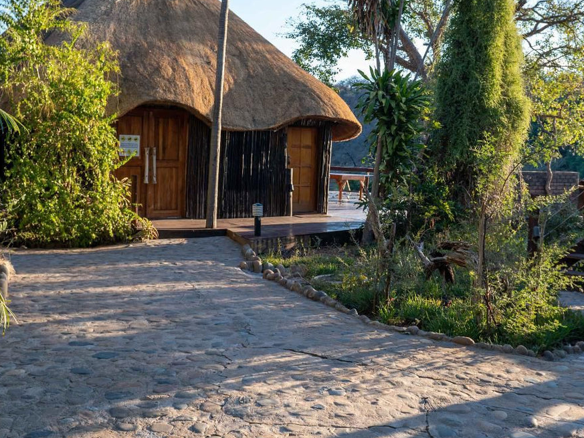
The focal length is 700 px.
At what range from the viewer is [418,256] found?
8.57 m

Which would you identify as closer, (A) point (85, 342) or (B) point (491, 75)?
(A) point (85, 342)

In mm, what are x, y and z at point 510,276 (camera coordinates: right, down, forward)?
(2134, 557, 6890)

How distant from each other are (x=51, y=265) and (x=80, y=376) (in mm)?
4831

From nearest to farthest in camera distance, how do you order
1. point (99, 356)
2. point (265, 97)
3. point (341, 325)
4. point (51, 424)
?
point (51, 424), point (99, 356), point (341, 325), point (265, 97)

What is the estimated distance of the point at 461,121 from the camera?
459 inches

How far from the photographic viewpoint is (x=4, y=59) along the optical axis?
1134 centimetres

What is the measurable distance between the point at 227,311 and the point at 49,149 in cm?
515

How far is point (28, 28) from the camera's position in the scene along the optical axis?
1142 centimetres

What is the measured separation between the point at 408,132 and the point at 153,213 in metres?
6.06

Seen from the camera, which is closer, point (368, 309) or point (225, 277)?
point (368, 309)

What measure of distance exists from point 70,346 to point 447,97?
808cm

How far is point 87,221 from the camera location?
11181 mm

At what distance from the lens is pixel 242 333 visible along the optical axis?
21.5 ft

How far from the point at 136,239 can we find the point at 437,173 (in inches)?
207

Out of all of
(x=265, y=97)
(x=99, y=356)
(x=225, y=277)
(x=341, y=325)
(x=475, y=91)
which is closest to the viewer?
(x=99, y=356)

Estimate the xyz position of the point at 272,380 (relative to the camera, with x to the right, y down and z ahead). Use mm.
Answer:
(-147, 1200, 5227)

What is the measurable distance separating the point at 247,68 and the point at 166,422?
11648mm

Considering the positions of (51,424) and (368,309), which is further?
(368,309)

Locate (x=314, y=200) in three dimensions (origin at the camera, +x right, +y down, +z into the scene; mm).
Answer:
(518, -436, 16518)

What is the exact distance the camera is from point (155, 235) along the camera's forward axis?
12.3 m

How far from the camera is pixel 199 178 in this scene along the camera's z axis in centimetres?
1443

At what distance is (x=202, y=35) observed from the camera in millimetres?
14902
